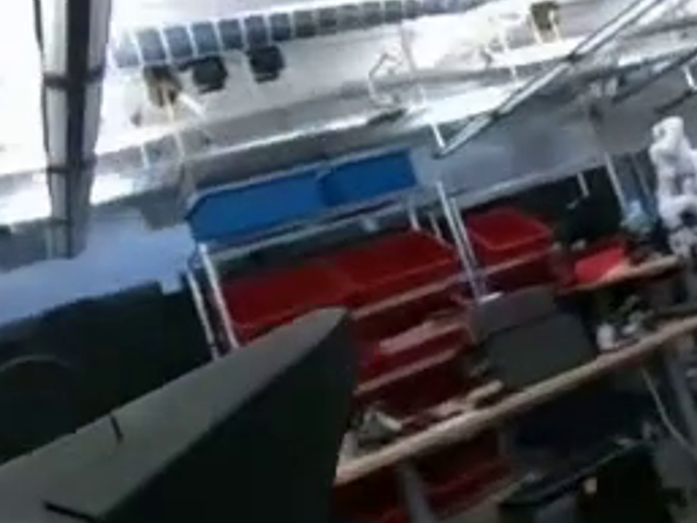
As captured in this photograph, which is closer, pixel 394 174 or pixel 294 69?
pixel 394 174

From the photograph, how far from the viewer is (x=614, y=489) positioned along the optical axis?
9.990 feet

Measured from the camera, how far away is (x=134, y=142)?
516.0cm

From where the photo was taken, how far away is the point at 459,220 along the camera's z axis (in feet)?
16.114

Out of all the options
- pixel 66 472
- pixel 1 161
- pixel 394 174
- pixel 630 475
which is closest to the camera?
pixel 66 472

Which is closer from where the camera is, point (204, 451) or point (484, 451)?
point (204, 451)

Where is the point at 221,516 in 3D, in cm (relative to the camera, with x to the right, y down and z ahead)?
(-1.0, 2.2, 8.1)

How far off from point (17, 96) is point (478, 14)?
99.55 inches

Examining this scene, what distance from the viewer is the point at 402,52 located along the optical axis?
5.308 meters

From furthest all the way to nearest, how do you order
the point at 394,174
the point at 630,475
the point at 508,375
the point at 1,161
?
the point at 1,161 → the point at 394,174 → the point at 508,375 → the point at 630,475

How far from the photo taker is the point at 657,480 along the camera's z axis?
3.022 metres

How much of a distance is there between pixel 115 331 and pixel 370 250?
1.517 metres

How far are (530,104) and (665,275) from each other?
2.135 metres

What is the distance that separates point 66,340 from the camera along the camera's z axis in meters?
5.209

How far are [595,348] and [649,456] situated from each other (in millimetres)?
466

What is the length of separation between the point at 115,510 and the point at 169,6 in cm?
491.3

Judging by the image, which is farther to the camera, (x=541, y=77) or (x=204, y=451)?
(x=541, y=77)

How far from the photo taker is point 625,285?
3.711m

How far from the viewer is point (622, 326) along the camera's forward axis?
3.504m

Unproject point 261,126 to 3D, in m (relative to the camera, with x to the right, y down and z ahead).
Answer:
(-0.474, -0.792, 5.307)

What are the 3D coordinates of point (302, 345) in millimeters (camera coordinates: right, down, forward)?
(-4, 9, 98)

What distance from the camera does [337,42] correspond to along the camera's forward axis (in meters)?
5.342

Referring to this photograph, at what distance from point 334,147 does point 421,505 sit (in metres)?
2.430
